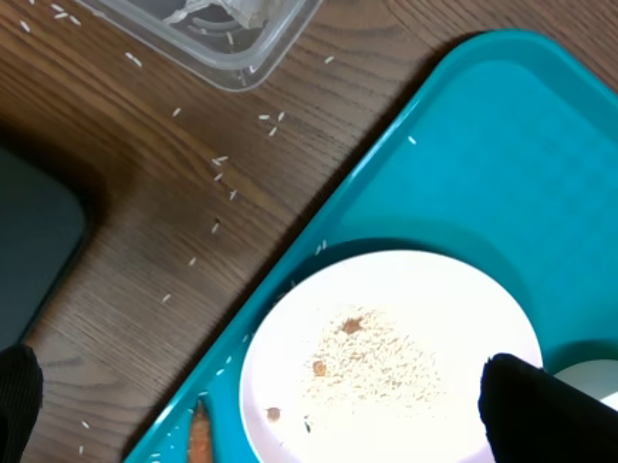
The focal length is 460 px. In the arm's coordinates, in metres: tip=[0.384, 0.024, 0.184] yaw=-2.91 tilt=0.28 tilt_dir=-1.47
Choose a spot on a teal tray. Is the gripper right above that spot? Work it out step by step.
Teal tray: pixel (534, 186)
Going straight down, the gripper lands at: (250, 207)
Error right in the picture ≈ 0.172 m
Error up in the picture ≈ 0.015 m
Picture right, in the arm's axes = (cos(yaw), sin(yaw)) = (cos(-2.91), sin(-2.91)) = (-0.973, -0.230)
Picture up, in the arm's axes = (-sin(yaw), cos(yaw)) = (0.230, -0.973)
Move = error right × picture right + error up × picture up = 0.172 × (-0.973, -0.230) + 0.015 × (0.230, -0.973) = (-0.164, -0.054) m
Target = tip + move = (0.384, 0.024) + (-0.164, -0.054) = (0.220, -0.030) m
Distance to move = √((-0.164)² + (-0.054)²) = 0.173 m
Lined up (within 0.02 m)? 0.173 ≥ 0.02, so no
